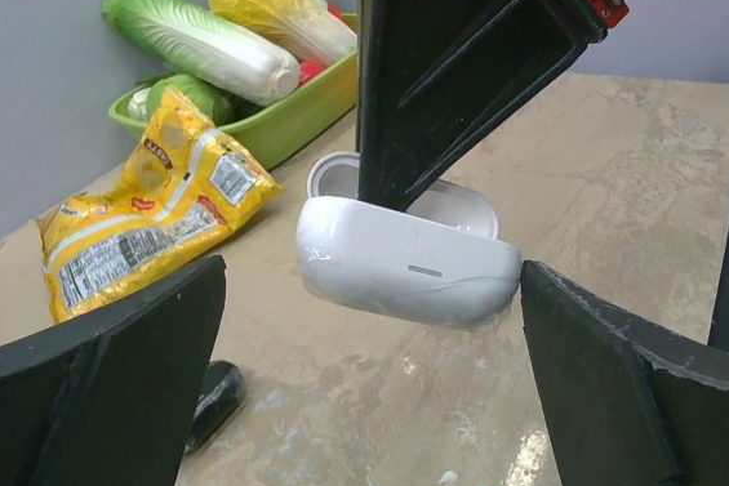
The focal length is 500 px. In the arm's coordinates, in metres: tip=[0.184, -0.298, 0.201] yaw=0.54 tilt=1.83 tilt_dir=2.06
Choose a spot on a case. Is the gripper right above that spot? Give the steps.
Case: at (408, 262)
Spot straight below the gripper: (370, 277)
Error right in the image ≈ 0.014 m
Error up in the image ≈ -0.014 m (as if seen from straight overhead; perspective puts the point's pixel above the landing spot)
Image right, in the arm's axes = (cos(yaw), sin(yaw)) = (cos(0.54), sin(0.54)) = (0.858, 0.514)
Image up, in the arm's axes = (-sin(yaw), cos(yaw)) = (-0.514, 0.858)
Move = error right · image right + error up · image up = 0.014 · (0.858, 0.514) + (-0.014) · (-0.514, 0.858) = (0.019, -0.005) m
Goal = tip + move = (0.184, -0.298) + (0.019, -0.005) = (0.203, -0.303) m
Distance to move = √(0.019² + (-0.005)²) = 0.01965 m
Lined up (within 0.02 m)? 0.01965 < 0.02, so yes
